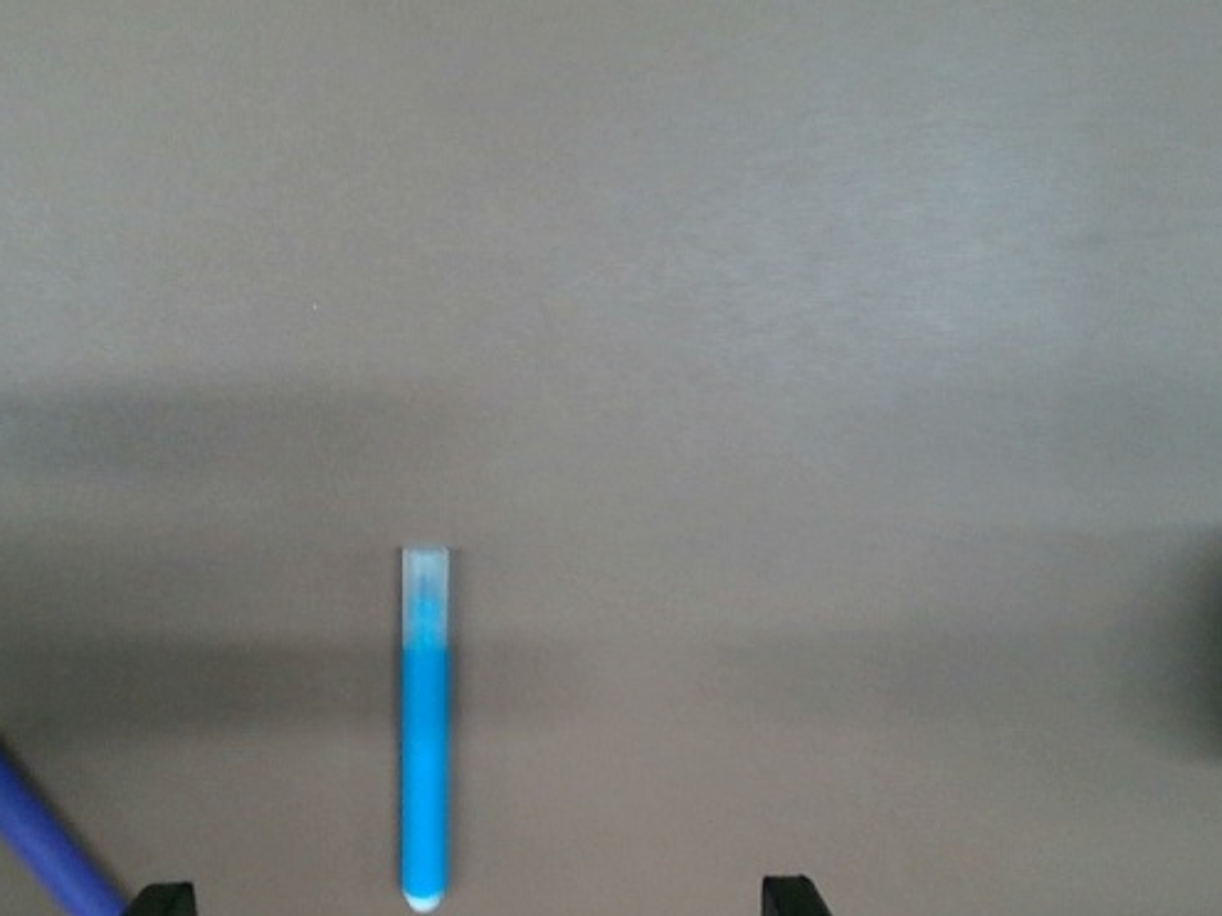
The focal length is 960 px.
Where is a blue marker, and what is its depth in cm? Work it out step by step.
Position in the image: (423, 741)
Edge pixels: (423, 912), (428, 546)
Size in the image = √((428 - 423)² + (912 - 546)²) = 366 px
Real size ≈ 13.6 cm
Distance = focal length · real size / size in the image = 960 · 13.6 / 366 = 35.7 cm
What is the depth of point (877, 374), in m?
0.323
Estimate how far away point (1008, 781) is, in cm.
35.7
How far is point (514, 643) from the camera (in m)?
0.338
